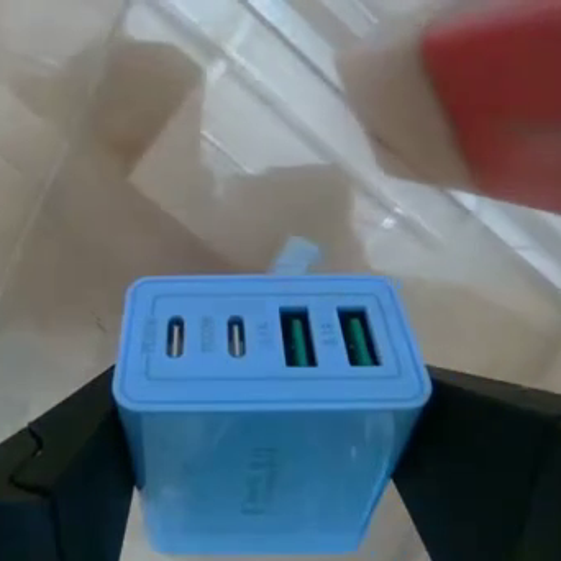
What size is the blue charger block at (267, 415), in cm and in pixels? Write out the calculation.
True size ≈ 4.2 cm
Endpoints: (120, 415), (417, 415)
Size in pixels = 417 − 120 = 297 px
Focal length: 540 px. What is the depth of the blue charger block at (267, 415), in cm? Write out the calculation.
Depth = focal length × true size ÷ size in pixels = 540 × 4.2 ÷ 297 = 7.6 cm
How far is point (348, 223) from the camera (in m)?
0.135
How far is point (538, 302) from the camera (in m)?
0.152
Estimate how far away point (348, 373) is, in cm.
7.6
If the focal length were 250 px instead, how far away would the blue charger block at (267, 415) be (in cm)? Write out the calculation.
Depth = focal length × true size ÷ size in pixels = 250 × 4.2 ÷ 297 = 3.5 cm
